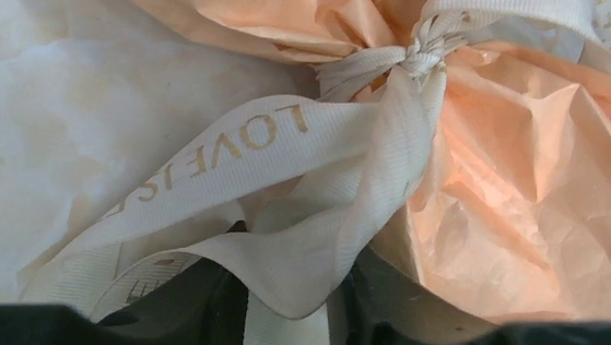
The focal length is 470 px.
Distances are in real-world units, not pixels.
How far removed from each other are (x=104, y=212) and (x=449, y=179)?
0.334 ft

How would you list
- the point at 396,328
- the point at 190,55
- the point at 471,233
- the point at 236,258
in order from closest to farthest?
the point at 396,328 < the point at 236,258 < the point at 471,233 < the point at 190,55

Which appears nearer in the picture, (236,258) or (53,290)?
(236,258)

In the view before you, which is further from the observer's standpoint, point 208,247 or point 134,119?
point 134,119

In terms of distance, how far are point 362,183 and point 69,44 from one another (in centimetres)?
10.2

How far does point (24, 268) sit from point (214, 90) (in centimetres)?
7.8

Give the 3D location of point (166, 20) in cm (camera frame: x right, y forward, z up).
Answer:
(-4.1, 13.7, 4.5)

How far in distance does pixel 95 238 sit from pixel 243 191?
0.049 meters

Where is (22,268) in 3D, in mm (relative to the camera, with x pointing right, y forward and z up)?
(-82, 133, -28)

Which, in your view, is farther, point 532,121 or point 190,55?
point 190,55

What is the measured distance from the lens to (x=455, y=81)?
0.426 ft

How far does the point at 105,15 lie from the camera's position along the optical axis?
0.479 feet

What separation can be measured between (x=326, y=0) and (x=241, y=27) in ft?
0.078

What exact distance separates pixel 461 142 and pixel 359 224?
47 millimetres

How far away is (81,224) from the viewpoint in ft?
0.455

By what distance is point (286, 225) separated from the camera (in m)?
0.120

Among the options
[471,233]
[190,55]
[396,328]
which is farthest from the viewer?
[190,55]

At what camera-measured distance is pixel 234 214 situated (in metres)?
0.138

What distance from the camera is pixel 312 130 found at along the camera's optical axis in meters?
0.115

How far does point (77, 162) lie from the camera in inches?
5.50

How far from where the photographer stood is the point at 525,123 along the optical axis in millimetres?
130

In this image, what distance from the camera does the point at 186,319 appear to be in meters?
0.073

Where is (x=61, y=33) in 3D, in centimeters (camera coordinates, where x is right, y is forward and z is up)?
(-7.5, 14.1, 4.3)
